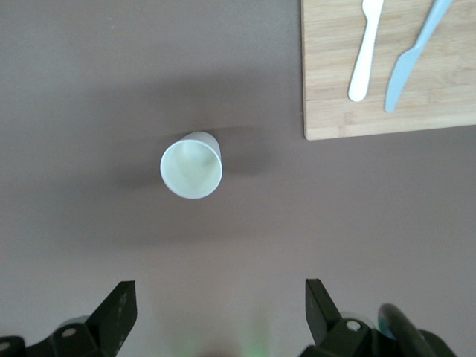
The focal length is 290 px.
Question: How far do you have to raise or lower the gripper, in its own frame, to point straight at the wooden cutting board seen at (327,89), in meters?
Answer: 0.152 meters up

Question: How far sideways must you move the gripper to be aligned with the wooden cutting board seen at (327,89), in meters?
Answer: 0.128 meters to the right

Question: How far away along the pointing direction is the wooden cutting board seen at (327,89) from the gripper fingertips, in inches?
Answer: around 9.0 inches

